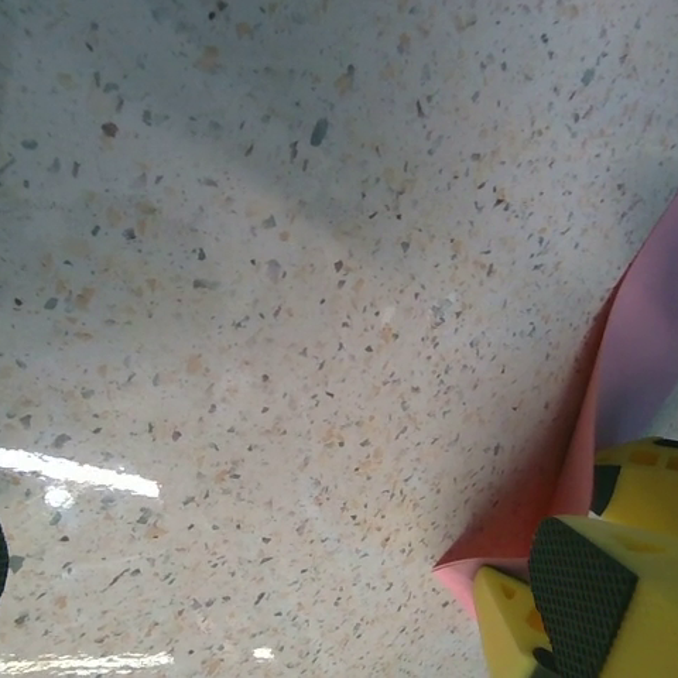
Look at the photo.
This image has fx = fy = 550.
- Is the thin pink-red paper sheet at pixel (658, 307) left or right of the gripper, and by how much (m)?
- right by 0.154 metres
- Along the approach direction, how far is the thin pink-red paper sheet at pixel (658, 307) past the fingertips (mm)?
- ~132 millimetres
